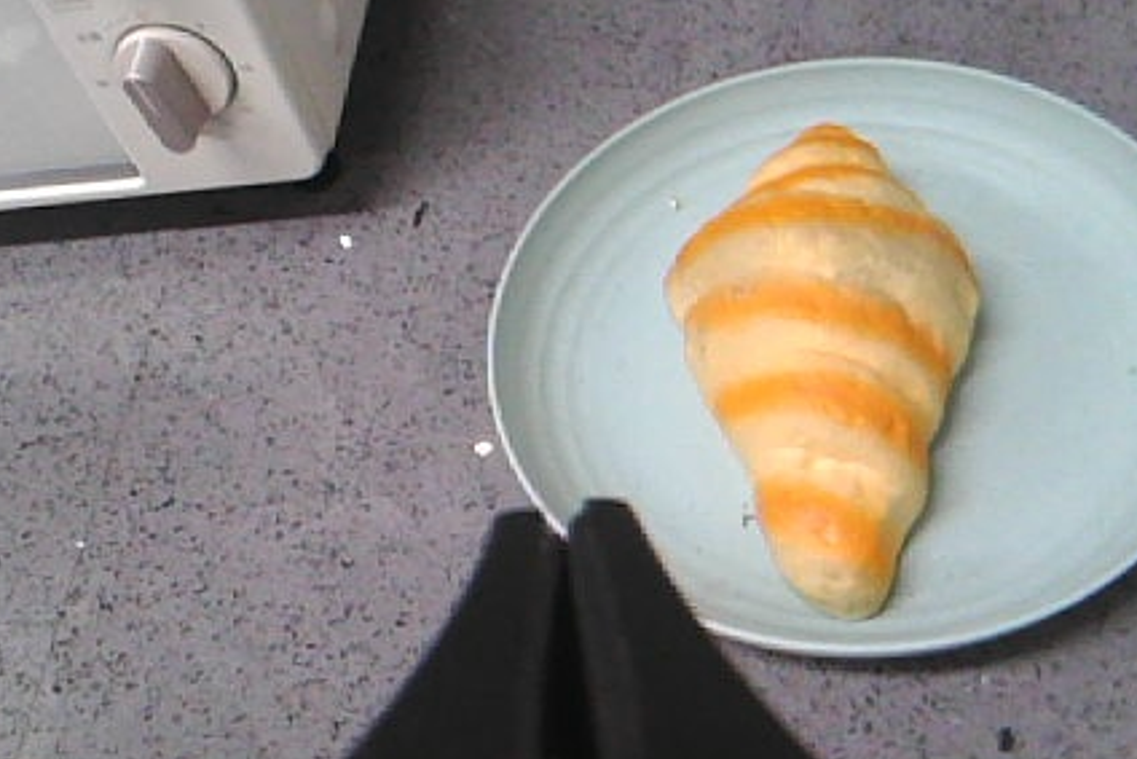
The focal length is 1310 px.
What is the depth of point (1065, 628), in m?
0.32
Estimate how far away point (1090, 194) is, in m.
0.39
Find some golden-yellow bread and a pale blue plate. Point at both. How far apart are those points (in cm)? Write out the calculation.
Golden-yellow bread: pixel (821, 301), depth ~ 33.7 cm
Pale blue plate: pixel (1095, 403), depth ~ 35.0 cm
Offset across the image ~ 8.0 cm
Depth offset = 35.0 - 33.7 = 1.3 cm
Distance = sqrt(offset across the image**2 + depth offset**2) = sqrt(8.0**2 + 1.3**2) = 8.1 cm
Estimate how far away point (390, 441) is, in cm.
39.4
